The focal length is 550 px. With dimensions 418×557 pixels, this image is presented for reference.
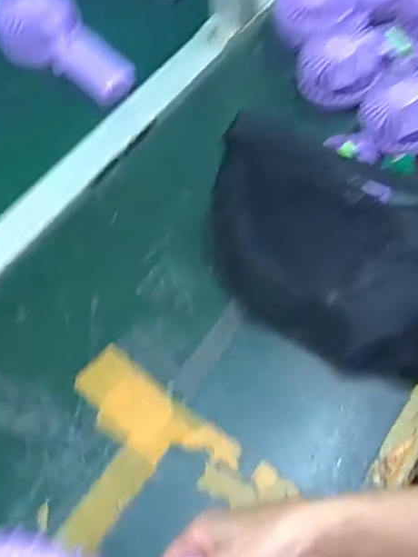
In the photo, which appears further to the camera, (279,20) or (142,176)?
(279,20)

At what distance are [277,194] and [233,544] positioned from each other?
28.9 centimetres

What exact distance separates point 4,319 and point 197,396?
19.0 cm

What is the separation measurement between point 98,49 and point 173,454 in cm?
46.4

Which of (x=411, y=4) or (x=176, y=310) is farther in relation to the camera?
(x=411, y=4)

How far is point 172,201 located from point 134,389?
7.91 inches

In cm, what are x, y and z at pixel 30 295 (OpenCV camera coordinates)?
(-16.0, 1.8, 51.7)

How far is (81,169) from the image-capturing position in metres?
0.592

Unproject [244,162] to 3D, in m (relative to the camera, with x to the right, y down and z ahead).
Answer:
(0.033, -0.102, 0.507)

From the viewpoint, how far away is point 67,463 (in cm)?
42.9

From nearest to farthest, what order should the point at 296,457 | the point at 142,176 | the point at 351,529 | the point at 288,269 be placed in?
the point at 351,529 → the point at 296,457 → the point at 288,269 → the point at 142,176

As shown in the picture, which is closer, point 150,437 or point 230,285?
point 150,437

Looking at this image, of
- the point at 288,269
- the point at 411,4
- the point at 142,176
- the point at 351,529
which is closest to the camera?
the point at 351,529

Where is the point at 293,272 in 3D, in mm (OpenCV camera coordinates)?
(71, -4, 461)

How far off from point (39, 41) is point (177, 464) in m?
0.493

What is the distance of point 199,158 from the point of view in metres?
0.595

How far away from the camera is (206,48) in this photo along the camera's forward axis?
2.221 feet

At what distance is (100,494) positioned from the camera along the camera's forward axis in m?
0.409

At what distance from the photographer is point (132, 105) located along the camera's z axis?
637mm

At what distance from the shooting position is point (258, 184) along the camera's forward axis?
19.44 inches

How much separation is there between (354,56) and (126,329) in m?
0.369

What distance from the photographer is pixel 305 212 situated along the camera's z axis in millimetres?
462

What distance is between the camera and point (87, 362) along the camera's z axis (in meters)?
0.478
